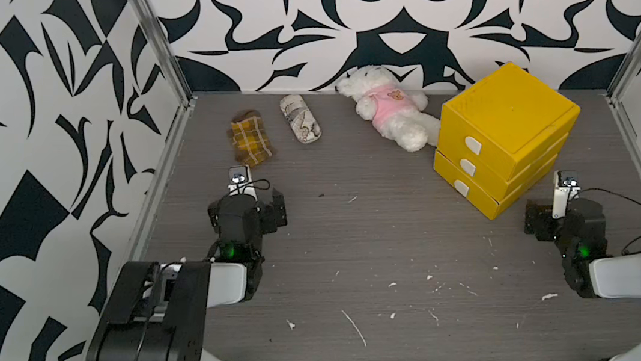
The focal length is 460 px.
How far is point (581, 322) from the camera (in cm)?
86.7
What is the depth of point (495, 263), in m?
0.931
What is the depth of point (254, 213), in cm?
74.5
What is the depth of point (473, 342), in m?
0.837
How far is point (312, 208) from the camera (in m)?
1.025
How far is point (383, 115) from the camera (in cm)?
106.9
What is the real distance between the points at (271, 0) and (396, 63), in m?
0.349
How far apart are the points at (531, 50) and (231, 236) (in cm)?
86.6
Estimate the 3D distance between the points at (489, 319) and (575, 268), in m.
0.209
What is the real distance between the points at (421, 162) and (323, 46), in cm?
38.7
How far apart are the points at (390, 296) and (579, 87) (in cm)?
79.1
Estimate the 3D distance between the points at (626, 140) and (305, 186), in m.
0.831
